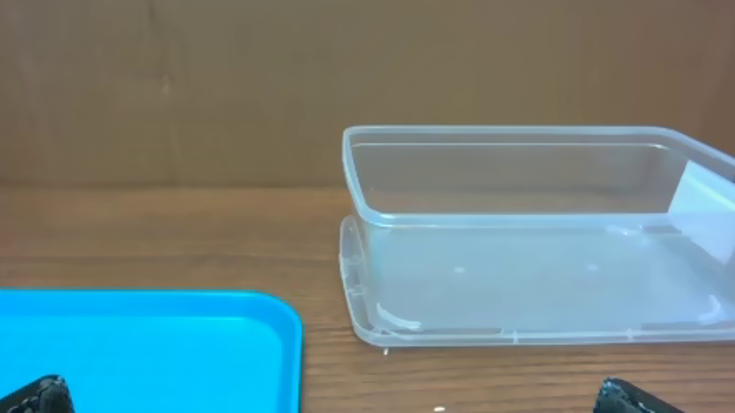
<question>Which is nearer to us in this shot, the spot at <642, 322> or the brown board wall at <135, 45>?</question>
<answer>It's the spot at <642, 322>.</answer>
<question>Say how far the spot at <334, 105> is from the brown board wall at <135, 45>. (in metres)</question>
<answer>That's roughly 0.216 metres.</answer>
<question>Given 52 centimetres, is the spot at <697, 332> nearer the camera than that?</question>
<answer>yes</answer>
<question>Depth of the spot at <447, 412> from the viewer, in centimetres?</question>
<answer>Somewhere near 33.6 centimetres.</answer>
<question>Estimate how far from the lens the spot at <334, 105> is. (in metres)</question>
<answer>Estimated at 0.594 metres.</answer>
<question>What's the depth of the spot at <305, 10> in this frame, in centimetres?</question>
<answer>That's 54.3 centimetres.</answer>
